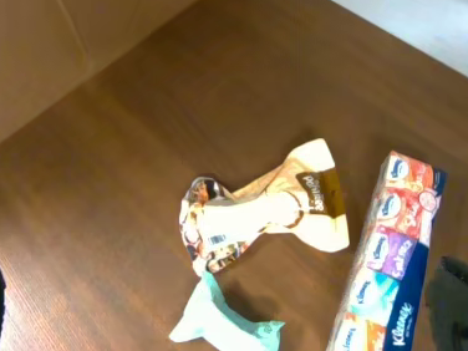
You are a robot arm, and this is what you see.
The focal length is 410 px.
Where the beige snack pouch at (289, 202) is the reference, is the colourful tissue pack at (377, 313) right or left of it in the photo? right
Looking from the teal packet in the image, is the beige snack pouch up or down? up
Moving the colourful tissue pack toward the teal packet: is that a move to the left or to the right in this view? left
In the image, should the beige snack pouch move up or down to reach the colourful tissue pack? down
Would advancing the gripper 80 cm along its pointing direction leave the fingertips short of the point level with the beige snack pouch? nope
